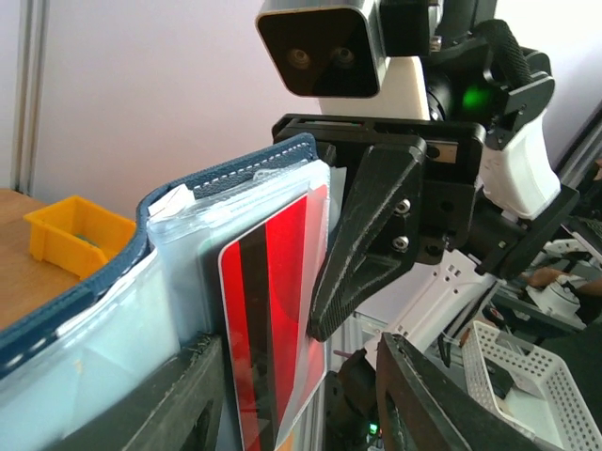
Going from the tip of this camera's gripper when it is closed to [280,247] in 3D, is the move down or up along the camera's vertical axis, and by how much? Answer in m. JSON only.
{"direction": "up", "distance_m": 0.027}

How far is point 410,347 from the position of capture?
8.1 centimetres

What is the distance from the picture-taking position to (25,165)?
0.779 metres

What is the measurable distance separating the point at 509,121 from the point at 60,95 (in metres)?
0.800

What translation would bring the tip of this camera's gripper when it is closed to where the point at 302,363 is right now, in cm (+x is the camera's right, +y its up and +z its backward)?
(0.1, -1.5, -3.2)

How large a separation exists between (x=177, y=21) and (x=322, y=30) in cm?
64.1

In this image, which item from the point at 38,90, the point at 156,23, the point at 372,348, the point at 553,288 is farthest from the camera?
the point at 553,288

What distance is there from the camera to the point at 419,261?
190 mm

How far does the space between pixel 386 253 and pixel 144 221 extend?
0.406 ft

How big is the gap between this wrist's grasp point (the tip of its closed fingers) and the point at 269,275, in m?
0.022

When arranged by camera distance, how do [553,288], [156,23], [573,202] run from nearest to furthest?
[573,202] < [156,23] < [553,288]

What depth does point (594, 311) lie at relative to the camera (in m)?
1.251

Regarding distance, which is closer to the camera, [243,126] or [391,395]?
[391,395]

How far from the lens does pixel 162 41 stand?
668 mm

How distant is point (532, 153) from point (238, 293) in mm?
338

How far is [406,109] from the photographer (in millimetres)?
170

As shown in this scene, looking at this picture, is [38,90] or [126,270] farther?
[38,90]

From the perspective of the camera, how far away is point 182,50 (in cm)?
67.1

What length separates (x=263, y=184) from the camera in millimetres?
96

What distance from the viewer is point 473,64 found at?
23.0 centimetres

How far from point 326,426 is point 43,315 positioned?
59.6 cm

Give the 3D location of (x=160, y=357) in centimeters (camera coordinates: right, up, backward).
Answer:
(-2.9, -2.8, -7.7)

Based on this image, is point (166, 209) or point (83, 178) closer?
point (166, 209)

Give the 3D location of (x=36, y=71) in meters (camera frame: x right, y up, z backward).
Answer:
(-0.503, 0.290, -0.700)

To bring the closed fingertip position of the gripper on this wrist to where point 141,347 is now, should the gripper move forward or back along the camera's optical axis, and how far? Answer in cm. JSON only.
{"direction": "back", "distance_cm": 2.3}

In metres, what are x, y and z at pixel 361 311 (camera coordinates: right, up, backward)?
(0.150, -0.209, -0.869)

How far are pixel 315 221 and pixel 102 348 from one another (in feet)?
0.234
